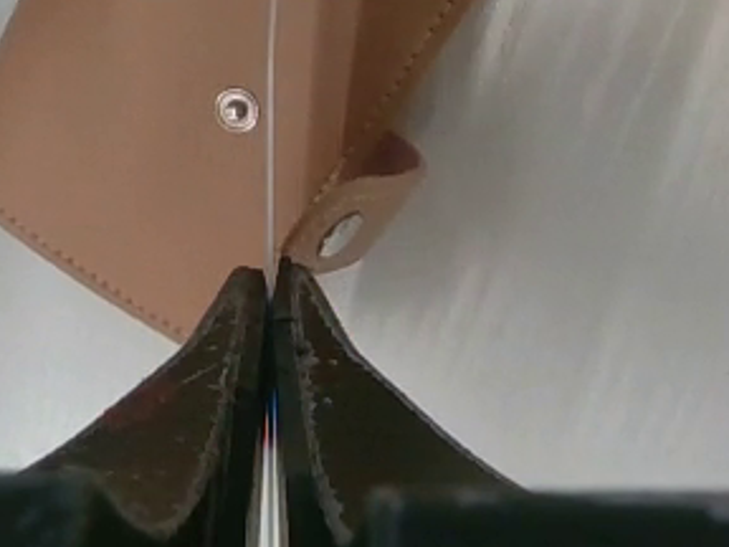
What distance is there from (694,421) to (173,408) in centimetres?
13.3

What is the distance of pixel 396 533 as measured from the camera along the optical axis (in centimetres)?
3.5

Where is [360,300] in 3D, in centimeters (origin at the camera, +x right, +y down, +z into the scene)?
(-0.1, 0.5, 20.9)

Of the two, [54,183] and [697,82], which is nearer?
[697,82]

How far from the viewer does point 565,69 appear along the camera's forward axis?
0.183 metres

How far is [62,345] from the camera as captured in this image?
235mm

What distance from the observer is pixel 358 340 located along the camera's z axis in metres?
0.212

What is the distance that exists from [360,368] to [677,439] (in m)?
0.113

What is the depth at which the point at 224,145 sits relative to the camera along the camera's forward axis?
0.191m

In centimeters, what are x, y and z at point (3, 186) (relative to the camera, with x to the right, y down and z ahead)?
(-7.6, -1.8, 20.4)

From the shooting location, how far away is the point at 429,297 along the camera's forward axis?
0.672ft

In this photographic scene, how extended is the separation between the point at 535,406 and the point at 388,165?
0.058m

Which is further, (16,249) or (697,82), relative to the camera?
(16,249)

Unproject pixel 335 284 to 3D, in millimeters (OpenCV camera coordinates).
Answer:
(-6, 2, 208)

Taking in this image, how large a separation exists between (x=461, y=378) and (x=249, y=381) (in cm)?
11.2

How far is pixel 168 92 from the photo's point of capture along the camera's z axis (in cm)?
19.0

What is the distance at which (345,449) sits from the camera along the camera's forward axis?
0.277ft

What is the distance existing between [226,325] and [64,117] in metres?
0.099

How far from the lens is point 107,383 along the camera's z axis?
0.235m

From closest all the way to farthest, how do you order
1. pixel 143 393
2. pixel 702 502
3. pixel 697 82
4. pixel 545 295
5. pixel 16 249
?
pixel 702 502, pixel 143 393, pixel 697 82, pixel 545 295, pixel 16 249

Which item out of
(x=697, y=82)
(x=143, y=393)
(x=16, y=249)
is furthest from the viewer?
(x=16, y=249)

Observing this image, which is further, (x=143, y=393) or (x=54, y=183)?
(x=54, y=183)
